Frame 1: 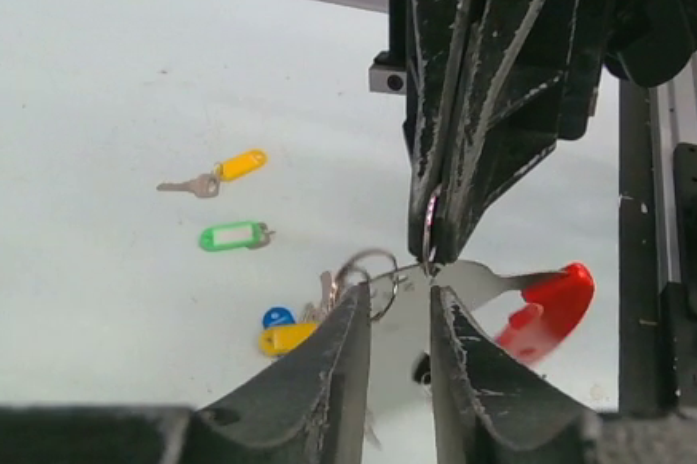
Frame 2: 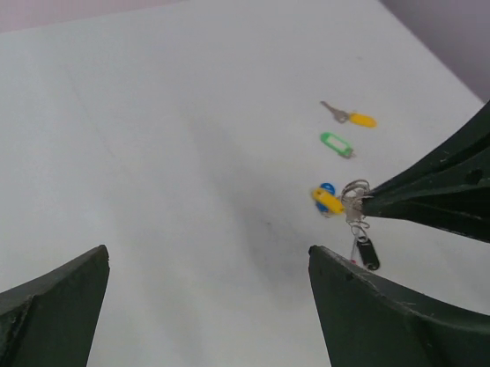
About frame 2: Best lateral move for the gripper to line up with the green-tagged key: right.
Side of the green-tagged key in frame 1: left.
